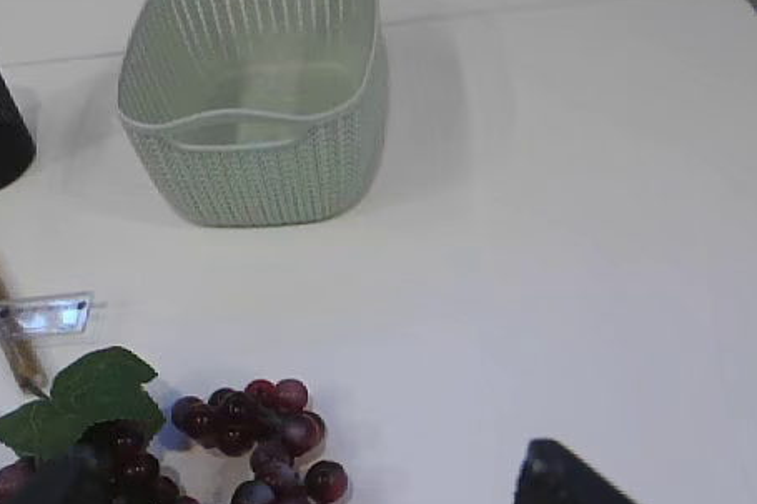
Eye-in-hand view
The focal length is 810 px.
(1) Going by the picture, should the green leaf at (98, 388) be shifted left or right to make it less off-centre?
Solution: right
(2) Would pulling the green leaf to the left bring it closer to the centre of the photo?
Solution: no
